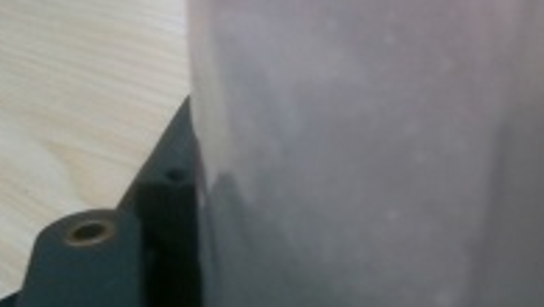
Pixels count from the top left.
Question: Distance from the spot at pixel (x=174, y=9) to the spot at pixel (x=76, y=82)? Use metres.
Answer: The distance from the spot at pixel (x=76, y=82) to the spot at pixel (x=174, y=9) is 0.09 m.

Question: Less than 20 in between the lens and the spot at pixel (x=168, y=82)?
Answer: yes

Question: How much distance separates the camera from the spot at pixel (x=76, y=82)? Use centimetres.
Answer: Along the camera's viewing axis, the spot at pixel (x=76, y=82) is 27 cm out.

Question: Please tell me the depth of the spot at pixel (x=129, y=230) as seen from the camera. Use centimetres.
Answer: From the lens, the spot at pixel (x=129, y=230) is about 7 cm away.

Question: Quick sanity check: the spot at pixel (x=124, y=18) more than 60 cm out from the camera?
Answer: no

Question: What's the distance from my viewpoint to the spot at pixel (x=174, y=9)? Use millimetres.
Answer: The range from the camera to the spot at pixel (x=174, y=9) is 346 mm.

